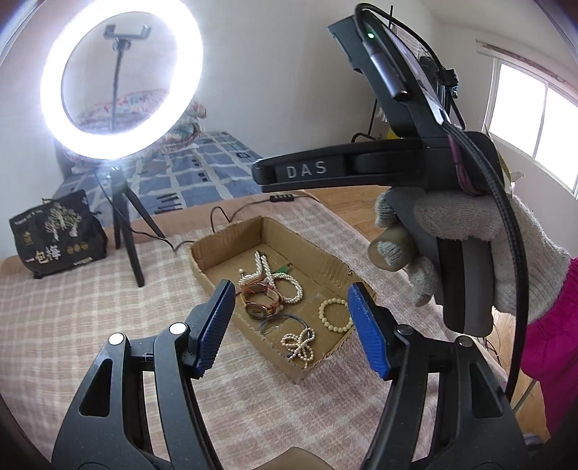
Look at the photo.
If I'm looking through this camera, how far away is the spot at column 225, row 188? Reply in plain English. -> I'd say 66.9 cm.
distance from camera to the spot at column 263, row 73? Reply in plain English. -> Somewhere near 132.6 cm.
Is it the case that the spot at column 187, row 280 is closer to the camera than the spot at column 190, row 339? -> no
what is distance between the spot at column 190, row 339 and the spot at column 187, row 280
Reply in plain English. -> Close to 31.0 cm.
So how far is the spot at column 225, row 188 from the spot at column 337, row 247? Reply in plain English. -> Estimated: 39.8 cm.
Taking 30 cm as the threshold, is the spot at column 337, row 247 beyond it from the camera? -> yes
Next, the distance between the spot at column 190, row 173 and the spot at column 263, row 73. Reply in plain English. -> Around 110.3 cm.
